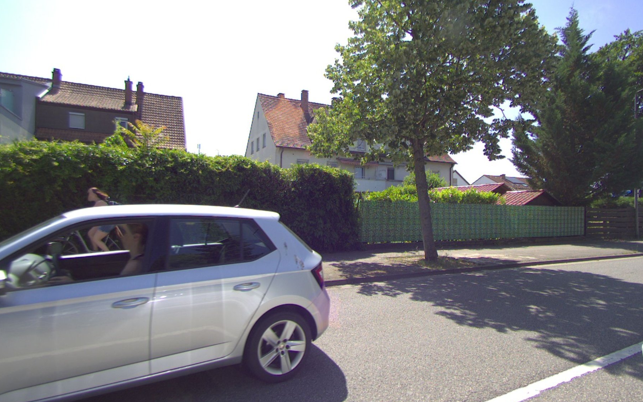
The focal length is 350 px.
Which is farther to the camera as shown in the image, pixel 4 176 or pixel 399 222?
pixel 399 222

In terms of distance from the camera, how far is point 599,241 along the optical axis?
1678 centimetres

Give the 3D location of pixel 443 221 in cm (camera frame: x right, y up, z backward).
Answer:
(482, -77, -1390)

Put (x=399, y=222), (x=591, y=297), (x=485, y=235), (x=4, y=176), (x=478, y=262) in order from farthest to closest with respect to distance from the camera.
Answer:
(x=485, y=235) → (x=399, y=222) → (x=478, y=262) → (x=4, y=176) → (x=591, y=297)

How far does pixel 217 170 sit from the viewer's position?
30.9ft

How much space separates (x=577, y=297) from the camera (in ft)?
20.8

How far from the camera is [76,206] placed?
7.86m

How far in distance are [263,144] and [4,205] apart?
26.1 m

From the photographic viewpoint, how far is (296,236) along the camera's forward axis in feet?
13.8

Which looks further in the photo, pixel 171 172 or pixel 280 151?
pixel 280 151

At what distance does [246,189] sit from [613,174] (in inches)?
676

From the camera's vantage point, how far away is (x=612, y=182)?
666 inches

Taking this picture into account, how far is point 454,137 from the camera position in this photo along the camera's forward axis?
10.0 m

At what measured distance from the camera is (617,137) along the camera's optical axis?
15.2m

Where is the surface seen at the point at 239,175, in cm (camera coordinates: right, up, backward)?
(-228, 69, -974)

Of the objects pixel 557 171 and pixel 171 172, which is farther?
pixel 557 171

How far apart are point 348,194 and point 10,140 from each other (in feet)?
70.0

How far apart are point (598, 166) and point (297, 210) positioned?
1472cm

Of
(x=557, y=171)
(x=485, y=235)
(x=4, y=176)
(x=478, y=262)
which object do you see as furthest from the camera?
(x=557, y=171)

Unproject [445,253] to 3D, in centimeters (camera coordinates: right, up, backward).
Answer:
(412, -169, -1175)

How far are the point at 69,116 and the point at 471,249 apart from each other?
28400 millimetres

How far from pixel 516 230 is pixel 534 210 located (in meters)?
1.62

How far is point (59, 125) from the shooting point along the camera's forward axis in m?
25.6
